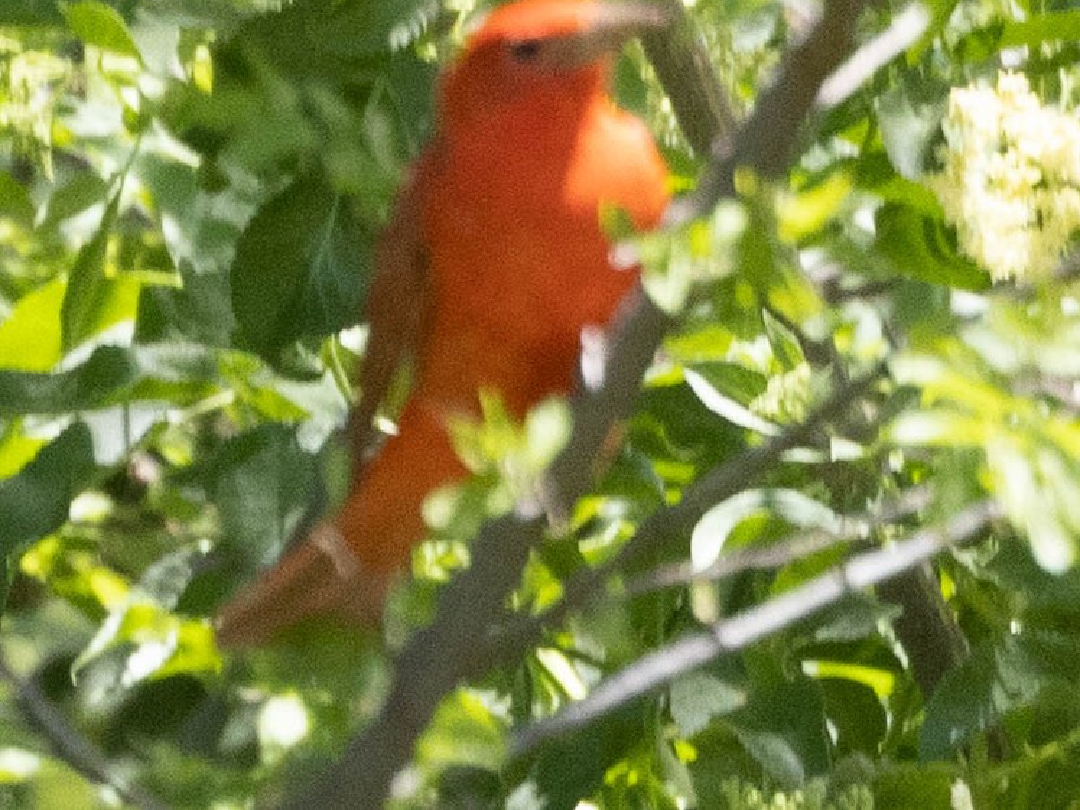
In camera coordinates, the bird perched on branch has a depth of 93.0 cm.
The bird perched on branch is roughly 6.6 cm across.
The span of the bird perched on branch along its longest direction is 20.4 cm.
